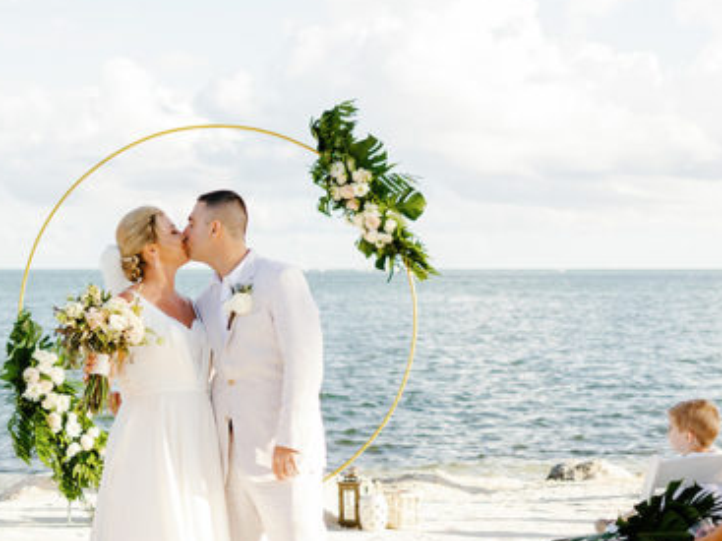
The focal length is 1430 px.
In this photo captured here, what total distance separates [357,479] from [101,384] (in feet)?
18.4

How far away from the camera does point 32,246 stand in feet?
21.2

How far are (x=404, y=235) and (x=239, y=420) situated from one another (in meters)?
1.38

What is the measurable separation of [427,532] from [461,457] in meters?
15.5

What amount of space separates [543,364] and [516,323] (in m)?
23.4

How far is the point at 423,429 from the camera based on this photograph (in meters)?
30.5

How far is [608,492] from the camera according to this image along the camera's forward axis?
1523 centimetres

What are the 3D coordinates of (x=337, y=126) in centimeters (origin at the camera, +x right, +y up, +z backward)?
(-12, 66, -674)

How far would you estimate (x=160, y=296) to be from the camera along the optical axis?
5.99 metres

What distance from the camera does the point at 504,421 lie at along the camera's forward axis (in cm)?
3290

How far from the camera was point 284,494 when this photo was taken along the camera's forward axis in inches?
228

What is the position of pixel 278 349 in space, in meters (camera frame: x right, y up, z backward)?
(-0.35, -0.33, -5.95)

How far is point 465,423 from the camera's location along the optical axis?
106 ft

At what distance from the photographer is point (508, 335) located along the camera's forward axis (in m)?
63.8

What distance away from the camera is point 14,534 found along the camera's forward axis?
428 inches

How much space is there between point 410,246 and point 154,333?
5.05ft

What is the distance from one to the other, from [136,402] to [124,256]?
633mm

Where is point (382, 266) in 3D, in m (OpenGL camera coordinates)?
(0.09, 0.01, -6.55)
